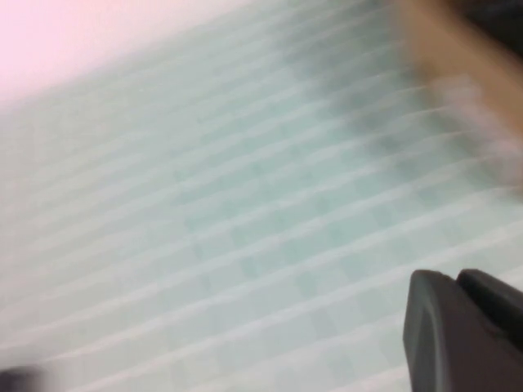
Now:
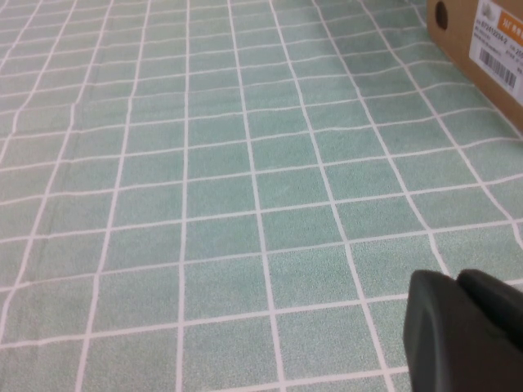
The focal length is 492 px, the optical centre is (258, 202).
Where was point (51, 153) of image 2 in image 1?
[170, 268]
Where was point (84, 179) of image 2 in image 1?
[203, 288]
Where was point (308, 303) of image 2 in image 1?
[386, 370]
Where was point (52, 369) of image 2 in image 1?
out of view
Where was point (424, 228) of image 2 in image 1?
hidden
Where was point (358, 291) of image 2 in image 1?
hidden
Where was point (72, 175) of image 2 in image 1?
[193, 286]
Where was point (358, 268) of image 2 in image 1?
hidden
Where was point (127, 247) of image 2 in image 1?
[253, 343]
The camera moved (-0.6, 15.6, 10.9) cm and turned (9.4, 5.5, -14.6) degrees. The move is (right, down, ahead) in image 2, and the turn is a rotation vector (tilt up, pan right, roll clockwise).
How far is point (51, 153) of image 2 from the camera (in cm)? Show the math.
In image 1: (170, 268)
Lens distortion: small
With the camera's turn undone = (170, 268) rotated by (-9.4, -5.5, 14.6) degrees = (92, 322)
Disparity in y = 322 - 153 = 169 px
Pixels from centre = 322 - 202 = 120 px
Depth = (focal length * move down - pixels from centre * move ahead) / disparity = (492 * 15.6 - 120 * 10.9) / 169 = (7675.2 - 1308) / 169 = 6367.2 / 169 = 37.7 cm
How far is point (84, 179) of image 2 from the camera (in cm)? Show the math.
In image 1: (203, 288)
Lens distortion: small
With the camera's turn undone = (203, 288) rotated by (-9.4, -5.5, 14.6) degrees = (120, 352)
Disparity in y = 352 - 179 = 173 px
Pixels from centre = 352 - 202 = 150 px
Depth = (focal length * move down - pixels from centre * move ahead) / disparity = (492 * 15.6 - 150 * 10.9) / 173 = (7675.2 - 1635) / 173 = 6040.2 / 173 = 34.9 cm
